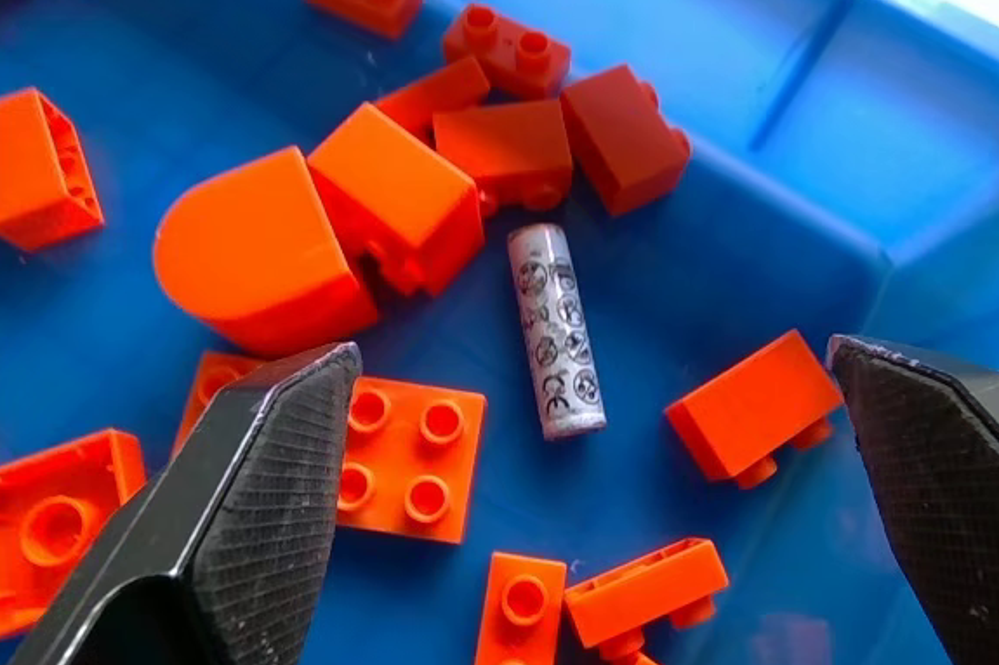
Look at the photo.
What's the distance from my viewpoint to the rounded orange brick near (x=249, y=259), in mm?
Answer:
around 131 mm
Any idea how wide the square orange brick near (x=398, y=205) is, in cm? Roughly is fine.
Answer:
around 4 cm
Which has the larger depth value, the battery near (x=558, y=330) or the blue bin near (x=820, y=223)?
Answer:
the blue bin
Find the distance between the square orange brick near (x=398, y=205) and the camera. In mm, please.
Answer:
around 142 mm
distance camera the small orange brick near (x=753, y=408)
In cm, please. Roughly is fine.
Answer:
around 14 cm
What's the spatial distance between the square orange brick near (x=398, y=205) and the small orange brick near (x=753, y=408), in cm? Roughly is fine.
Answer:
around 9 cm
